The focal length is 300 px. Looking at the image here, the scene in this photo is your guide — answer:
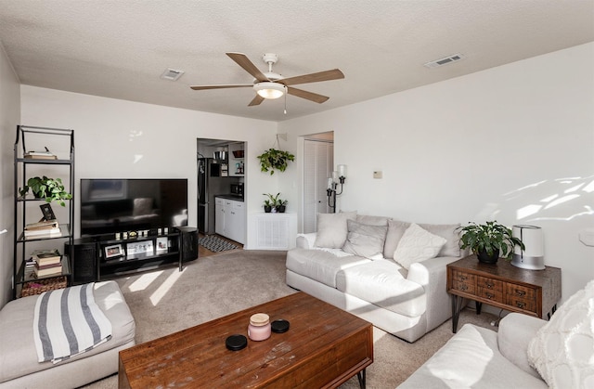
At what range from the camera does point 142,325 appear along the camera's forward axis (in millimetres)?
2822

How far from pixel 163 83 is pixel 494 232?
12.9 feet

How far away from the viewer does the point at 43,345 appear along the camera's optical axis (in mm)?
1839

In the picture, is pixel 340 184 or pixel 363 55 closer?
pixel 363 55

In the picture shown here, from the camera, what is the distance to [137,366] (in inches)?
60.9

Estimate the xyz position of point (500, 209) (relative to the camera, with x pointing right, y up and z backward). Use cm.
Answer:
(211, -15, -306)

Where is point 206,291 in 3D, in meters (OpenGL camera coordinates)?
(-1.13, -1.21, -3.71)

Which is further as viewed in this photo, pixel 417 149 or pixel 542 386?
pixel 417 149

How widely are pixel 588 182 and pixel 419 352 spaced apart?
80.9 inches

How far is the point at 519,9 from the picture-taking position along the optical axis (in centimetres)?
203

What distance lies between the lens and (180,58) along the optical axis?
9.33 feet

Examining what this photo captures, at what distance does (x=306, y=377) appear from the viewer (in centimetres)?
163

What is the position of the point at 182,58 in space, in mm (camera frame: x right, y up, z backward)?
(-1092, 1300, -2820)

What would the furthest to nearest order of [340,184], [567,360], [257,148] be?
[257,148]
[340,184]
[567,360]

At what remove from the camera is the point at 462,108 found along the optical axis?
3334mm

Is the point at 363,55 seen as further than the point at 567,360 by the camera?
Yes

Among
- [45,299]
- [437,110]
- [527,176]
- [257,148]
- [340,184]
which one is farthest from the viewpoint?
[257,148]

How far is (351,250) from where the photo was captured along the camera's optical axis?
3605 millimetres

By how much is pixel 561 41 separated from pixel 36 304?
4.78 m

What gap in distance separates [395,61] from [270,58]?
1233 millimetres

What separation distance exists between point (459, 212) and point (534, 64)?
1597mm

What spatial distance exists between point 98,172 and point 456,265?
15.5 ft

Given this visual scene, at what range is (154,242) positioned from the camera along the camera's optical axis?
14.8ft
